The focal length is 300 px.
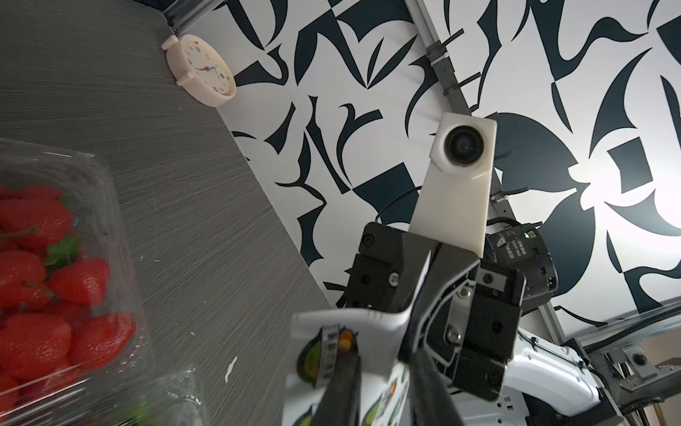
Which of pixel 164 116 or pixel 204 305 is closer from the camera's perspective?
pixel 204 305

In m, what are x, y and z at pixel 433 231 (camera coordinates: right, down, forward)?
(0.057, 0.010, 0.174)

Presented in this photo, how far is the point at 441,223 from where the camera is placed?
0.172 m

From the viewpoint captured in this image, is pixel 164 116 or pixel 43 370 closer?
pixel 43 370

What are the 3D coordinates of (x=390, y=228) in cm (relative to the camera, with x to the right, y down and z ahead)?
(3.1, 0.8, 17.3)

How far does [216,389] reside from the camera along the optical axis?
16.35 inches

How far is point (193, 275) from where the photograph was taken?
450mm

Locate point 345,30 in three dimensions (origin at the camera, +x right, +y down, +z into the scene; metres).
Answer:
(0.014, -0.353, 0.601)

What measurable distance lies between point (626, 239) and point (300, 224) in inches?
28.63

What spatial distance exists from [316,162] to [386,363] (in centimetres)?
63.4

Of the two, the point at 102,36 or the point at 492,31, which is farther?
the point at 492,31

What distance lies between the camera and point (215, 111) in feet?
2.111

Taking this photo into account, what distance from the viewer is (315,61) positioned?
25.03 inches

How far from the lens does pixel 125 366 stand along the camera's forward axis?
0.952ft

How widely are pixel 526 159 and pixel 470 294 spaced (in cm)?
54.3

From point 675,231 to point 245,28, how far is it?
0.986m

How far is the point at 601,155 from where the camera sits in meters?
0.520

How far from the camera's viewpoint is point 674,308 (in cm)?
54.0

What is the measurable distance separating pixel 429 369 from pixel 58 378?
30.2cm

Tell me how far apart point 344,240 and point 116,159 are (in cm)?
45.5

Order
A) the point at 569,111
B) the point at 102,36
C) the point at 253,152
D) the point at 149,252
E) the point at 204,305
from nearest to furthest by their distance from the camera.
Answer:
1. the point at 149,252
2. the point at 204,305
3. the point at 102,36
4. the point at 569,111
5. the point at 253,152

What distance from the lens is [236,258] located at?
534 millimetres

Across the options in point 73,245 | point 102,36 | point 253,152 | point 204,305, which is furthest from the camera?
point 253,152
